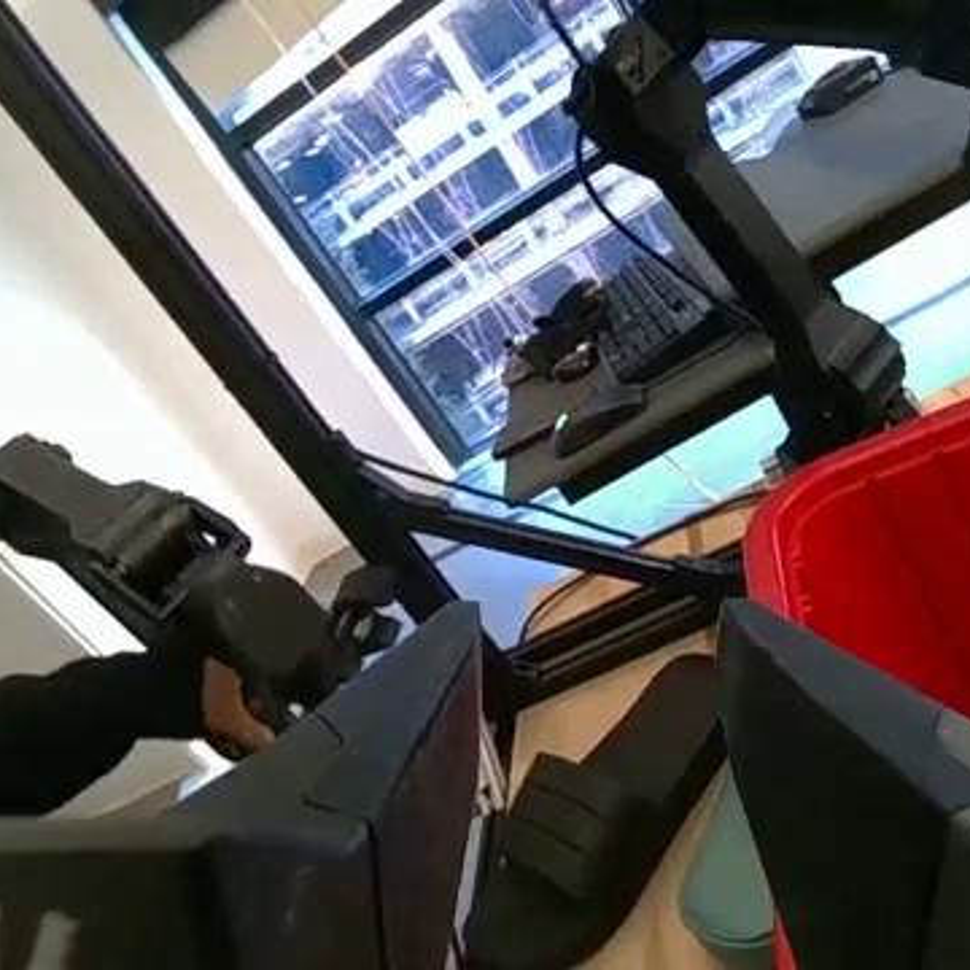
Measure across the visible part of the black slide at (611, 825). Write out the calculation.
Real span ≈ 10.2 cm
Opposite edges: (530, 775), (660, 856)
Span in pixels = √((660 - 530)² + (856 - 775)²) = 153 px
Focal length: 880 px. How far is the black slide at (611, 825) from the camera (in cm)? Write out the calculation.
Distance from the camera = focal length × real span / span in pixels = 880 × 10.2 / 153 = 58.7 cm
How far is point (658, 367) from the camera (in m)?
1.06
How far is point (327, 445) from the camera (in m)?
0.67
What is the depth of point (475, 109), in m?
3.35
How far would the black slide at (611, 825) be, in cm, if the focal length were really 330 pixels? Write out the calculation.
Distance from the camera = focal length × real span / span in pixels = 330 × 10.2 / 153 = 22.0 cm
